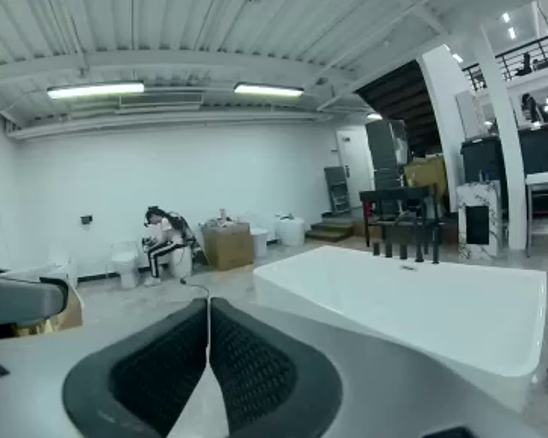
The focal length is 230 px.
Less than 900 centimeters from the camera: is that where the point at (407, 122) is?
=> yep
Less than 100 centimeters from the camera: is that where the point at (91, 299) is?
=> nope
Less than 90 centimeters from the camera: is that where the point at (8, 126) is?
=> nope
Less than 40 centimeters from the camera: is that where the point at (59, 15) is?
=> nope
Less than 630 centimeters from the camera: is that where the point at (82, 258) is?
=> yep
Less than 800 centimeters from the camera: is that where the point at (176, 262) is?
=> yep
